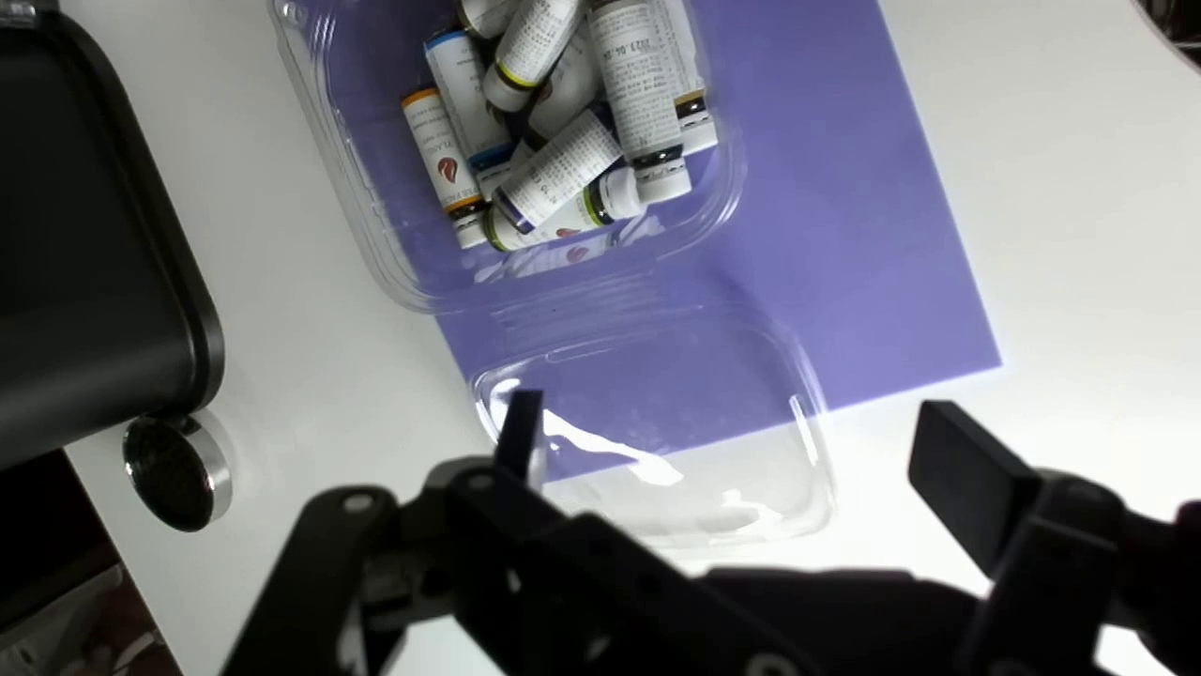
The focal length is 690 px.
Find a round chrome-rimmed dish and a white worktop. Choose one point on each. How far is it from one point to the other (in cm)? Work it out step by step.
Round chrome-rimmed dish: at (173, 474), depth ≈ 50.1 cm
White worktop: at (299, 348), depth ≈ 45.5 cm
Offset in the image plane ≈ 14.5 cm
Depth offset = 50.1 − 45.5 = 4.6 cm
Distance = √(offset in the image plane² + depth offset²) = √(14.5² + 4.6²) = 15.2 cm
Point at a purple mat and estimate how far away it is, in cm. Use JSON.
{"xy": [864, 244], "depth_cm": 29.3}
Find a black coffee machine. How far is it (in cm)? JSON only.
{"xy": [83, 244], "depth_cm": 42.1}
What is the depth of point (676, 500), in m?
0.373
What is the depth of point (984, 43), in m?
0.254
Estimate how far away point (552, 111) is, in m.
0.303
